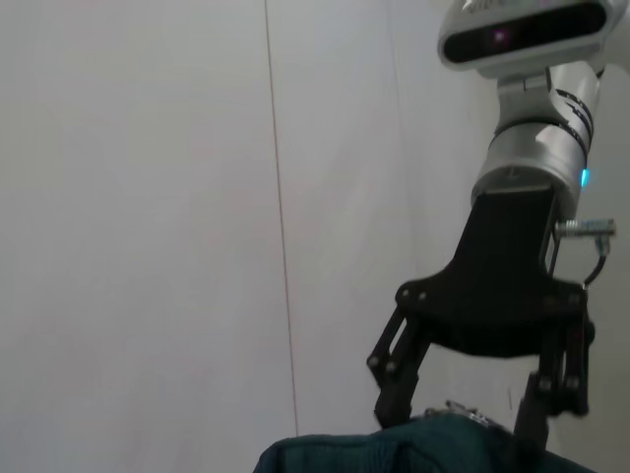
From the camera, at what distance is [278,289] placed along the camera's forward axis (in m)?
0.68

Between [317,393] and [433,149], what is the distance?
0.62 metres

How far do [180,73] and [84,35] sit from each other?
111mm

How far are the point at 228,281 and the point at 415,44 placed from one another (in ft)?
2.49

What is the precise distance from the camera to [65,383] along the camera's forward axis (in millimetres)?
451

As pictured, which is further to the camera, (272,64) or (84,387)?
(272,64)

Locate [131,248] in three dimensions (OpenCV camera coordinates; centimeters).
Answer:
(-15.3, 0.8, 52.1)

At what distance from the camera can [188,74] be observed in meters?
0.62

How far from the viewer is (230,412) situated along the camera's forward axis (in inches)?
23.10

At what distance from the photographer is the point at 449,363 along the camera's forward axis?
40.84 inches

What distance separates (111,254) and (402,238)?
56.2 cm

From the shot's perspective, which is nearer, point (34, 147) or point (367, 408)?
point (34, 147)

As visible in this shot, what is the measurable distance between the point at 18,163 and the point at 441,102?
0.95 metres

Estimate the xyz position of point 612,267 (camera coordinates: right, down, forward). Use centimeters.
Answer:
(77.1, 7.1, 153.5)

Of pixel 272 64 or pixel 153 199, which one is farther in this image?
pixel 272 64

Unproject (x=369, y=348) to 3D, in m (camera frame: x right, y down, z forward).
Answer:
(0.084, 0.150, 0.825)

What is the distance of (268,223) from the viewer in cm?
68.5

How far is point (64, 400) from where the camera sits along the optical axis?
44.8 cm

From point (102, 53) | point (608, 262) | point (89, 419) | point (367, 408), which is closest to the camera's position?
point (89, 419)

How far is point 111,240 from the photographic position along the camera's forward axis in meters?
0.51

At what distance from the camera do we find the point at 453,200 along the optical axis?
1.20 metres

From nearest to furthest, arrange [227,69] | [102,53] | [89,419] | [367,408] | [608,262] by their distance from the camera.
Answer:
[89,419] → [102,53] → [227,69] → [367,408] → [608,262]

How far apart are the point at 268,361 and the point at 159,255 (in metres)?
0.18
